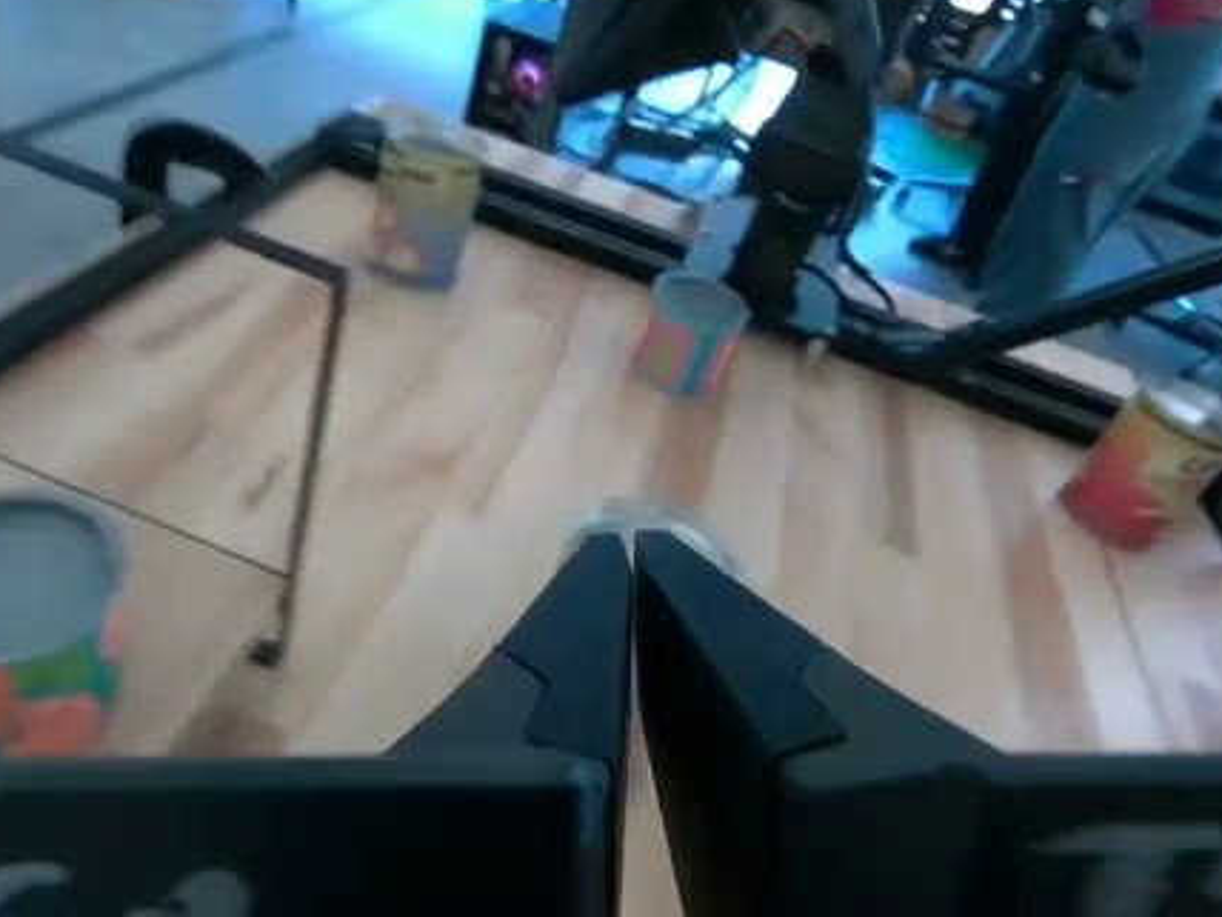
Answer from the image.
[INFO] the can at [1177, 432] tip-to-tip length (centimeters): 11.2
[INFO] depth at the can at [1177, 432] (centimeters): 56.5
